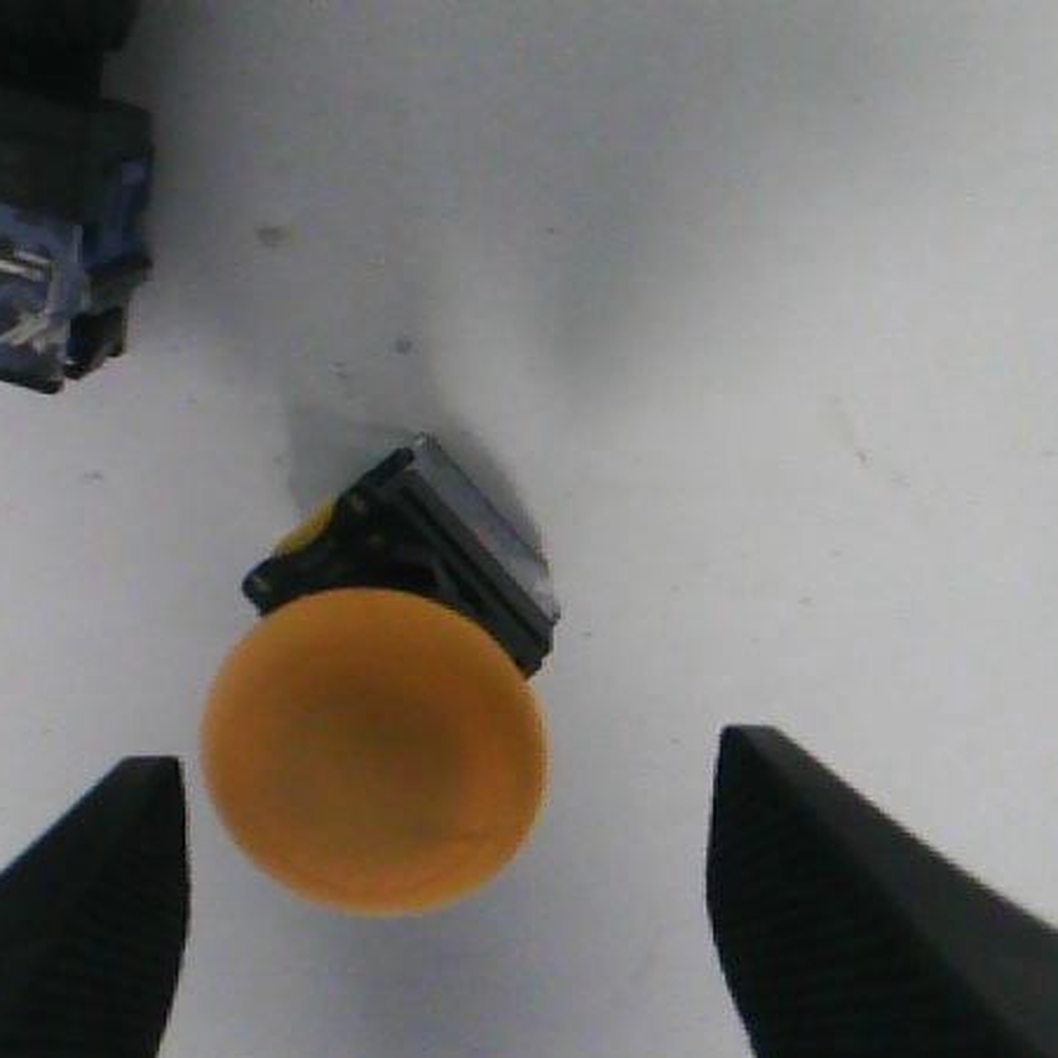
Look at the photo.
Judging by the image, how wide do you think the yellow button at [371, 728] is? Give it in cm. 3.8 centimeters
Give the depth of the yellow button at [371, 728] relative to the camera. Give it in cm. 12.5 centimeters
